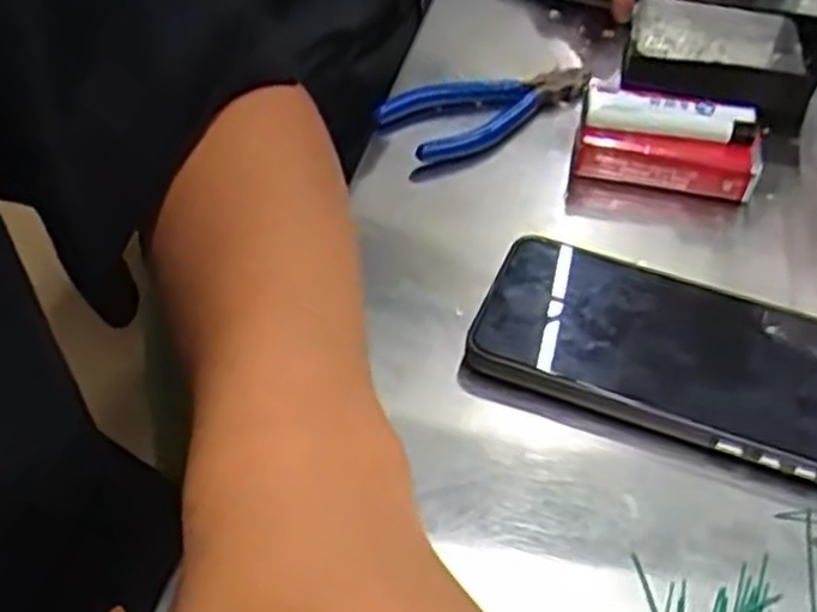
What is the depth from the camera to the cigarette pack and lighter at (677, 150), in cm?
43.4
